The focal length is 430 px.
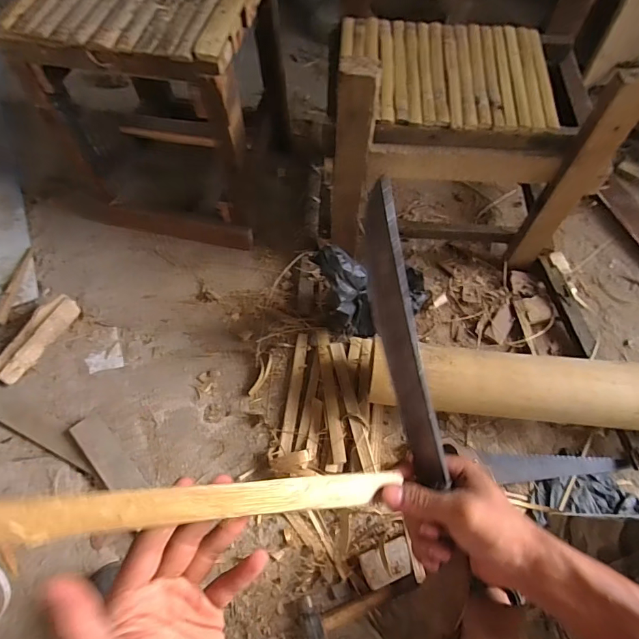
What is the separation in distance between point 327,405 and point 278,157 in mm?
680

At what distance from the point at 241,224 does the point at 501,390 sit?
0.658 metres

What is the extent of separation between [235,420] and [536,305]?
26.37 inches

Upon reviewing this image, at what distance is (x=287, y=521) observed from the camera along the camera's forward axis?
0.705m

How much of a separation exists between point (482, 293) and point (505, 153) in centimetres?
28.9

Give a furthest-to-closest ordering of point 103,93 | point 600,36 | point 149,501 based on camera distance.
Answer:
1. point 103,93
2. point 600,36
3. point 149,501

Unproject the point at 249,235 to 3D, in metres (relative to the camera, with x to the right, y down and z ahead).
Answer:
(-0.158, -0.184, 1.007)

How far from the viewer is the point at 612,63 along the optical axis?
47.90 inches

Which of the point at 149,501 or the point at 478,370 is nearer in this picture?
the point at 149,501

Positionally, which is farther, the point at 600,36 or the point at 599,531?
the point at 600,36

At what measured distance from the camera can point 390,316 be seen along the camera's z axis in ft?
1.076

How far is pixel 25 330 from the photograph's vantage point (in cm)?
85.3

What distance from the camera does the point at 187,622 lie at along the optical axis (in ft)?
0.837

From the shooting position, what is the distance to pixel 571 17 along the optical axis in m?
0.835

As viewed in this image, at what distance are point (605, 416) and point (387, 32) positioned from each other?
789mm

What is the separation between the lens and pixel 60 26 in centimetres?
73.8

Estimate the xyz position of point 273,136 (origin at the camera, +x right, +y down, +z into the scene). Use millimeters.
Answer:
(-110, -438, 1106)

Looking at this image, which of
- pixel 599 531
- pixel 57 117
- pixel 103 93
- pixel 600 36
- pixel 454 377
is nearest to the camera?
pixel 599 531

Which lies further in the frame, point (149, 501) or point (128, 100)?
point (128, 100)

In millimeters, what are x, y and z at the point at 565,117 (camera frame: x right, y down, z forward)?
(444, -356, 805)

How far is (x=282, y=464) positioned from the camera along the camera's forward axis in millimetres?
725

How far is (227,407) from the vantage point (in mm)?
820

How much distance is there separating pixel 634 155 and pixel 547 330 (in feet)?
2.078
